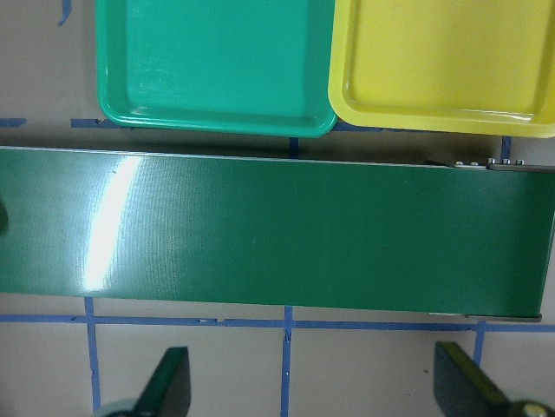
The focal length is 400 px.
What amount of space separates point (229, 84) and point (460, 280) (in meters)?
0.315

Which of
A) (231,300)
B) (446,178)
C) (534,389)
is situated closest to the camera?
(446,178)

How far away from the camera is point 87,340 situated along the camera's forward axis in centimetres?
50.5

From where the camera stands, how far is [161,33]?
0.427 meters

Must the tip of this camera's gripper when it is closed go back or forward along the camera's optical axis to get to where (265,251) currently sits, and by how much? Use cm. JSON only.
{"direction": "forward", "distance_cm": 24.5}

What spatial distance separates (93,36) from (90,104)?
0.072 m

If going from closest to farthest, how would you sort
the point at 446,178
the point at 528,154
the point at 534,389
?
1. the point at 446,178
2. the point at 528,154
3. the point at 534,389

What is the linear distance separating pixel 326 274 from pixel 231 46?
0.850 feet

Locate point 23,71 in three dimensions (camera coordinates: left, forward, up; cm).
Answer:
(28.0, 43.9, 15.0)

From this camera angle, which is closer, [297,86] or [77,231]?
[77,231]

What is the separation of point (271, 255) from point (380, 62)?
0.235 m

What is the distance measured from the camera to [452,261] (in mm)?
404

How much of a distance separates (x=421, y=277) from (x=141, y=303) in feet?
1.073

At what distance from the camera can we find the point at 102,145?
1.490 ft

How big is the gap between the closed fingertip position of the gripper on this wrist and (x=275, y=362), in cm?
37.4

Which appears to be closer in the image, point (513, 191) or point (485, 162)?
point (513, 191)

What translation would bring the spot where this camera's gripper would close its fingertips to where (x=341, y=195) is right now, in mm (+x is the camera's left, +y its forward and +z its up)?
(-49, 233, 70)

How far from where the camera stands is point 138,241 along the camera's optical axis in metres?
0.405

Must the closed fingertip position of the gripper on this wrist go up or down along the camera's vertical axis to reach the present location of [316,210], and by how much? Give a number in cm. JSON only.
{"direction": "up", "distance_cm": 5.6}

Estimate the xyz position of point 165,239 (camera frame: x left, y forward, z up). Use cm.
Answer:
(11.4, 40.4, -3.1)

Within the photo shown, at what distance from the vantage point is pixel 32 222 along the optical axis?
0.402 metres

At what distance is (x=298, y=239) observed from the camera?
402 millimetres

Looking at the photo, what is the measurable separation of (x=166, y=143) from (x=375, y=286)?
0.898 feet

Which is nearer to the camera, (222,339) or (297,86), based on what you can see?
(297,86)

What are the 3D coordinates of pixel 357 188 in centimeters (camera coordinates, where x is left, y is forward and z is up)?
(-7.6, 39.2, 1.9)

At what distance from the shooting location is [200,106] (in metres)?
0.442

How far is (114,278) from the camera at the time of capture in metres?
0.412
